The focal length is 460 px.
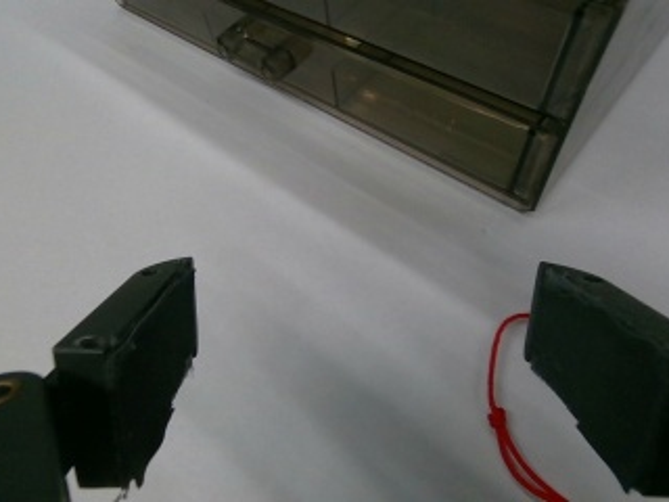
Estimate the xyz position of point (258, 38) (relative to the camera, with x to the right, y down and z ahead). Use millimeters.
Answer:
(-29, -81, 172)

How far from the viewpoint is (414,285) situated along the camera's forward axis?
0.455 feet

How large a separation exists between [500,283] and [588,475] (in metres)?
0.053

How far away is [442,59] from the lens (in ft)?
0.413

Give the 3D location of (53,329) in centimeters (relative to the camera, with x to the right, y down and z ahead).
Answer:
(-9.4, 2.6, 14.6)

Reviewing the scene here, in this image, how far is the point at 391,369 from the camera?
127 millimetres

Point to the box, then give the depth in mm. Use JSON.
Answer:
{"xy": [419, 72], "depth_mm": 134}

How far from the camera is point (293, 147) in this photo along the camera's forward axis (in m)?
0.171

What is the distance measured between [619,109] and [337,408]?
140mm

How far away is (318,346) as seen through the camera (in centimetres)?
13.3

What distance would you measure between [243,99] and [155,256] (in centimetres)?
7.7

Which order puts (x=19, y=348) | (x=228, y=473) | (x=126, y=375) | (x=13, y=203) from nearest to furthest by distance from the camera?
(x=126, y=375) → (x=228, y=473) → (x=19, y=348) → (x=13, y=203)

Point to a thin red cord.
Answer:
[498, 421]

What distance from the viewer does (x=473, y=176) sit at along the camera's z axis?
0.150 meters

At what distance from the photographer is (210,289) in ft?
0.480

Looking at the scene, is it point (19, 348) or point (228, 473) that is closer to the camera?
point (228, 473)

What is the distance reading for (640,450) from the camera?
6.8 cm

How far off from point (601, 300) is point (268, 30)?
0.467 ft
